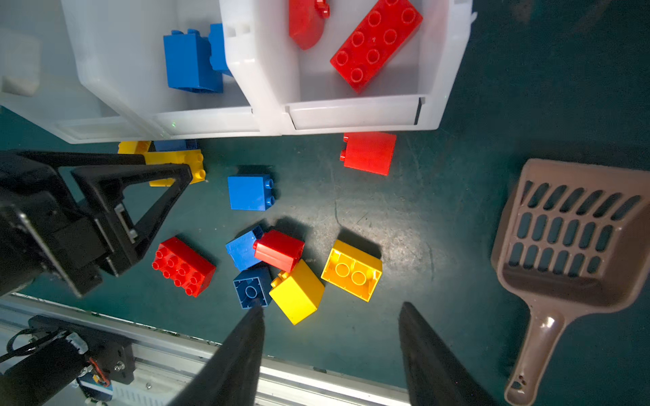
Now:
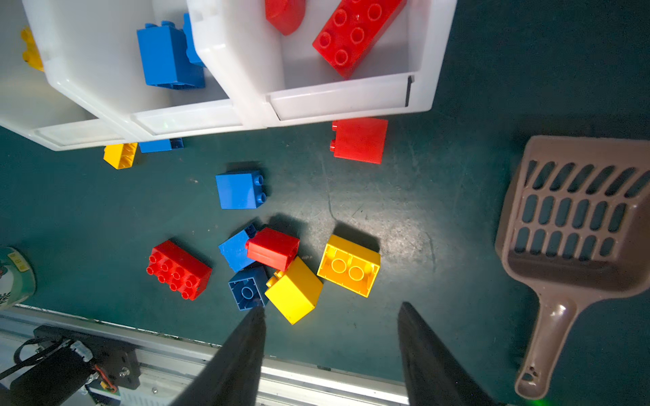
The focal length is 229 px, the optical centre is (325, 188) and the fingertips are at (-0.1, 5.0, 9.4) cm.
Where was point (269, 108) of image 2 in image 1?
[287, 118]
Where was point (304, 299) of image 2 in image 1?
[307, 300]
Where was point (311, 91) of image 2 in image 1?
[327, 105]
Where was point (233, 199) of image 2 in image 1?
[244, 201]
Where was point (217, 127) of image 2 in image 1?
[234, 131]
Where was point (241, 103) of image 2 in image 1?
[261, 111]
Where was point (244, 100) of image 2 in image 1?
[264, 109]
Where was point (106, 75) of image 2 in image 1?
[132, 76]
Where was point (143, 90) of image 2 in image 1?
[163, 91]
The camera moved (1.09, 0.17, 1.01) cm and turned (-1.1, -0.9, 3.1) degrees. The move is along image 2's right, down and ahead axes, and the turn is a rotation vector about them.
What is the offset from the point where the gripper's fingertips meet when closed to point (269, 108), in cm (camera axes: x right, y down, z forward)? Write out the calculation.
Same point in image 1: (287, 118)
Lens distortion: small
Without the rotation = (287, 118) rotated by (1.1, 0.9, -3.1) degrees = (287, 115)
Shift in x = 287 - 269 = 18 px
Pixels from centre = 287 - 325 = -38 px
Depth = (focal length · move right - pixels from centre · move ahead) / shift = (229 · 1.09 - (-38) · 1.01) / 18 = (249.61 - (-38.38)) / 18 = 287.99 / 18 = 16.0 cm
Right of the camera ≈ -3.9 cm
Down from the camera ≈ -5.2 cm
Offset = (right, down, depth) - fingertips = (-3.9, -5.2, 16.0) - (-0.1, 5.0, 9.4) = (-3.8, -10.2, 6.6) cm
Between the fingers? no
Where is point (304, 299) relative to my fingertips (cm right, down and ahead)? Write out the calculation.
Same point in image 1: (307, 300)
Lens distortion: small
Without the rotation = (307, 300) rotated by (1.1, 0.9, -3.1) degrees = (317, 295)
Shift in x = 317 - 304 = 13 px
Pixels from centre = 317 - 325 = -8 px
Depth = (focal length · move right - pixels from centre · move ahead) / shift = (229 · 1.09 - (-8) · 1.01) / 13 = (249.61 - (-8.08)) / 13 = 257.69 / 13 = 19.8 cm
Right of the camera ≈ -1.9 cm
Down from the camera ≈ 9.0 cm
Offset = (right, down, depth) - fingertips = (-1.9, 9.0, 19.8) - (-0.1, 5.0, 9.4) = (-1.8, 4.0, 10.4) cm
Between the fingers? no
